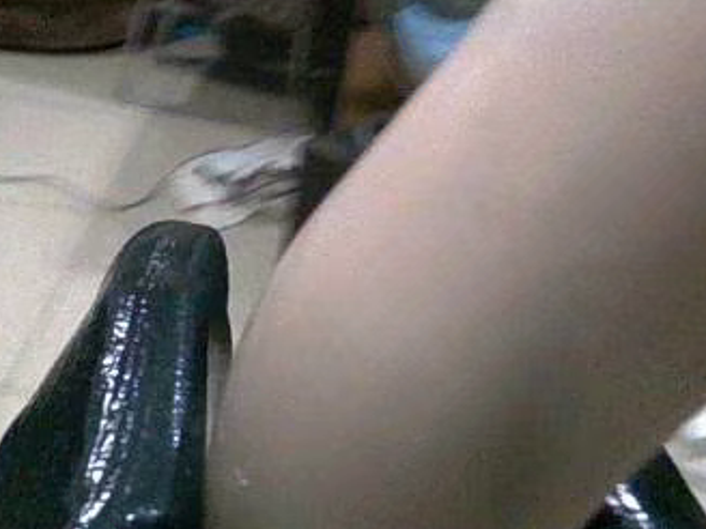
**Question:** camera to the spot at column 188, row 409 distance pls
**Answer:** 61 mm

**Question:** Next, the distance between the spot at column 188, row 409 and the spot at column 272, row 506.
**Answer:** 9 mm

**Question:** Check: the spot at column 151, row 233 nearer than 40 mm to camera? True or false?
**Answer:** false

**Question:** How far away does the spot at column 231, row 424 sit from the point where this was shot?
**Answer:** 62 mm

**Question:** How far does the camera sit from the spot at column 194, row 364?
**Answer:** 66 mm

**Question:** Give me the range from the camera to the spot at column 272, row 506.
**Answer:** 60 mm

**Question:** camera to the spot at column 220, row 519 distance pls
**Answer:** 62 mm

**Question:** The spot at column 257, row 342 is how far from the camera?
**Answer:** 64 mm

